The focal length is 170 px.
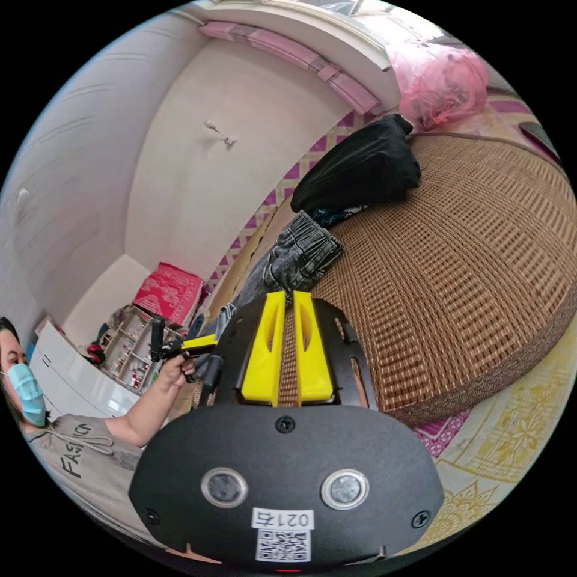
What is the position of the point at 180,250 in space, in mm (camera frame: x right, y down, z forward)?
(-2203, -867, 2927)

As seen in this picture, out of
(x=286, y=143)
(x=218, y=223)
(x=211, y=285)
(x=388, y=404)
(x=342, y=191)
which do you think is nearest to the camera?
(x=388, y=404)

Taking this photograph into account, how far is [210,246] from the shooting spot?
281.4cm

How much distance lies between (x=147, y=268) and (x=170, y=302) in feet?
4.994

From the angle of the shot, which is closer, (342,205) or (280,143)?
(342,205)

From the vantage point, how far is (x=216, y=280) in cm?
334.1

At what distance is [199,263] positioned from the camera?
3.113 m

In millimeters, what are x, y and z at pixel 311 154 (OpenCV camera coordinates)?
(244, -1715, 1680)

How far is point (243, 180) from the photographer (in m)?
2.006

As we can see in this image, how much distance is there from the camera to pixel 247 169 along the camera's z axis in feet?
6.208

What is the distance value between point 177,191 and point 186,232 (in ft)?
2.546

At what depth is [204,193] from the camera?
214.2cm

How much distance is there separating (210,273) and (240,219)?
1.400m

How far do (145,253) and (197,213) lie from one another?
6.360 feet

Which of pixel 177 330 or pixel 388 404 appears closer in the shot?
pixel 388 404

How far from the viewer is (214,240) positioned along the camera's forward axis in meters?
2.731

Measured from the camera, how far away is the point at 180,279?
316.8 centimetres

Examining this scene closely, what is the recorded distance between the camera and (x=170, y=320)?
9.003 feet

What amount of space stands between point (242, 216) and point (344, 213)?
2352mm

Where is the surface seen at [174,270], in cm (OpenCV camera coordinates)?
(-251.3, -51.6, 318.5)

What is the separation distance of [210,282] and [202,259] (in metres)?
0.551

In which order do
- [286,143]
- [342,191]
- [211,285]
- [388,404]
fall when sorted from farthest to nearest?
1. [211,285]
2. [286,143]
3. [342,191]
4. [388,404]

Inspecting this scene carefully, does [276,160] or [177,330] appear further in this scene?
[177,330]
